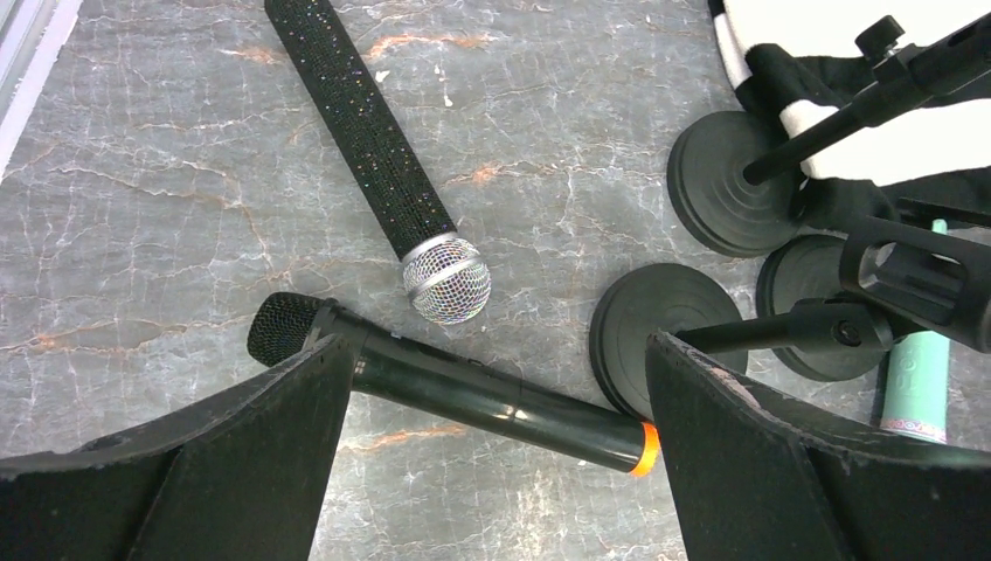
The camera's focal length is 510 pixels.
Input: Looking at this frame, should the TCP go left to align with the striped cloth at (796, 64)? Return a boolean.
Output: False
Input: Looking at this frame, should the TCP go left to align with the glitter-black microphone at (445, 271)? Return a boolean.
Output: True
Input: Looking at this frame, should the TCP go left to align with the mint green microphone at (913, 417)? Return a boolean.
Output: False
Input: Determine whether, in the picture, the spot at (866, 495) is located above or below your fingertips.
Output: Below
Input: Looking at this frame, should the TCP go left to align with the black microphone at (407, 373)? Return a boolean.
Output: True
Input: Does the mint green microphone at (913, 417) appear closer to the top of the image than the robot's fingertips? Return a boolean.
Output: False
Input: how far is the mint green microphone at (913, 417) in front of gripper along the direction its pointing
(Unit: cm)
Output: 6.3 centimeters
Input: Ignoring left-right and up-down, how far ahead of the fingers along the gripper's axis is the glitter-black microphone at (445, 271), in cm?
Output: 9.8 centimeters
